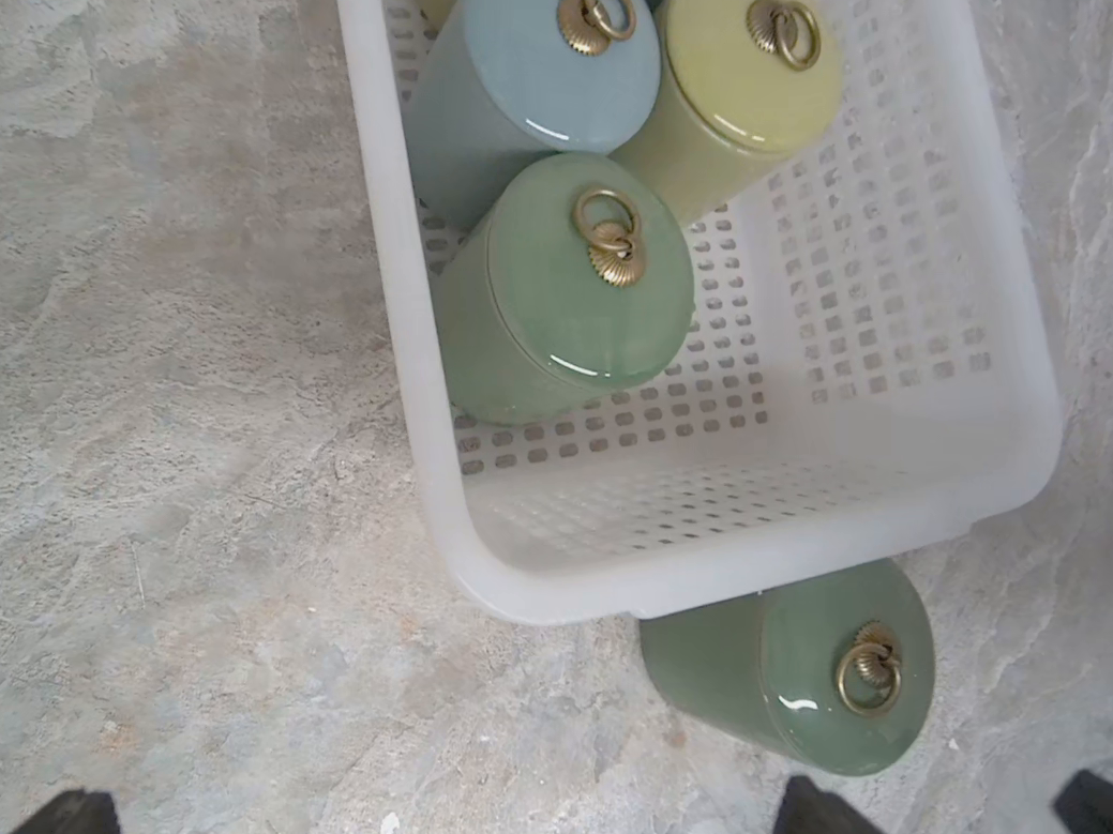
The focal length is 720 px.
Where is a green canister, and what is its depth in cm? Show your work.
Pixel: (805, 665)
Endpoints: (690, 714), (934, 652)
Size in pixels = √((934 − 690)² + (714 − 652)²) = 252 px
Physical size ≈ 9.2 cm
Depth = focal length × physical size ÷ size in pixels = 720 × 9.2 ÷ 252 = 26.3 cm
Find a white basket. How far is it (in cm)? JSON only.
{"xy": [847, 420], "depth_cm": 32.3}
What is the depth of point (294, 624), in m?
0.285
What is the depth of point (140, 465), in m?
0.277
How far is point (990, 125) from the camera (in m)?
0.294
